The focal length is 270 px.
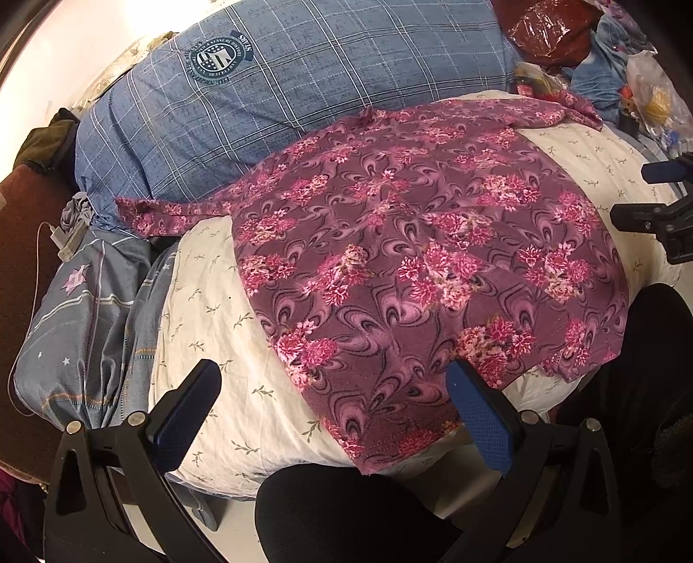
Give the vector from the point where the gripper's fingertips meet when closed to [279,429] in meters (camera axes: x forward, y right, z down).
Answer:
(0.060, -0.047, 0.082)

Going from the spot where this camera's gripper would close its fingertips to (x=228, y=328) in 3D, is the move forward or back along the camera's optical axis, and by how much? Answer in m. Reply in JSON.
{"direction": "forward", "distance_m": 0.115}

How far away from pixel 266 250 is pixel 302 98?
280 millimetres

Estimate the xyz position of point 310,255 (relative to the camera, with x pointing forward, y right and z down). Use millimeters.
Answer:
(255, -26, -28)

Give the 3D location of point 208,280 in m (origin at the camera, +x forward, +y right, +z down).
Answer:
(0.292, -0.153, -0.006)

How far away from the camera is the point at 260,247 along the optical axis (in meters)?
0.284

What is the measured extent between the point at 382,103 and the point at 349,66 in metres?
0.089

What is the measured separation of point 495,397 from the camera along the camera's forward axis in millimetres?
75

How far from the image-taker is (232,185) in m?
0.412

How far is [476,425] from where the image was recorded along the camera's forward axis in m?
0.076

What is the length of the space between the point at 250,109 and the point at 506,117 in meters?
0.388

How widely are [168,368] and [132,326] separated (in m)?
0.178

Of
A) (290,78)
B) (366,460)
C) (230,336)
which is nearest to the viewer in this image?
(366,460)

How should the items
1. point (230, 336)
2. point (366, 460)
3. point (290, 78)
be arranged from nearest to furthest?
point (366, 460), point (230, 336), point (290, 78)

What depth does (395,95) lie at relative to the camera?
0.376 m

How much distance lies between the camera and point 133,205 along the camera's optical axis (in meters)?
0.386

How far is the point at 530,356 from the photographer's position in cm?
13.1

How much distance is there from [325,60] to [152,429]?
1.601 ft

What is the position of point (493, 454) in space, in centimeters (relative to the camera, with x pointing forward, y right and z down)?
(6.1, 4.9, 5.3)

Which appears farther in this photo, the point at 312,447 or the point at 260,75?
the point at 260,75

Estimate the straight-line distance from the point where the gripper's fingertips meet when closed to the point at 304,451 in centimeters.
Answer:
11.3

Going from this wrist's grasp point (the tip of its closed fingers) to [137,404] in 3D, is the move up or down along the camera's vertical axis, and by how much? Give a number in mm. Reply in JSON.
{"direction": "down", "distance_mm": 118}

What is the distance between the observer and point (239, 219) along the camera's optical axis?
1.084 ft

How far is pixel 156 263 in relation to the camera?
0.429m

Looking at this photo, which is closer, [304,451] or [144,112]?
[304,451]

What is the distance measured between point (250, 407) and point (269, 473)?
7.3 centimetres

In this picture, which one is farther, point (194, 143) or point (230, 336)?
point (194, 143)
